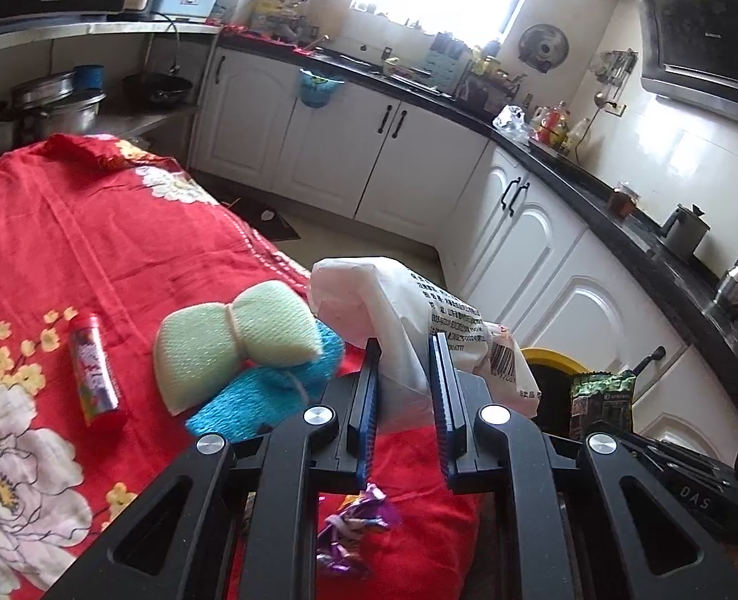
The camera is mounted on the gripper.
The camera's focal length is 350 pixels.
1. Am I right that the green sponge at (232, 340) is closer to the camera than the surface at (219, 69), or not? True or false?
True.
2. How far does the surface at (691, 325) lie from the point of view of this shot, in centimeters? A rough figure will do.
34 cm from the camera.
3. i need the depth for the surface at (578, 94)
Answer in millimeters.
1519 mm from the camera.
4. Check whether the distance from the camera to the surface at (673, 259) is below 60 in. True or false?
True.
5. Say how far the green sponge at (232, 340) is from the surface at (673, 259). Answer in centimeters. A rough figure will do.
The distance is about 100 cm.
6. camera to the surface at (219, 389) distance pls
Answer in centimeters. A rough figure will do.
The surface at (219, 389) sits about 22 cm away.
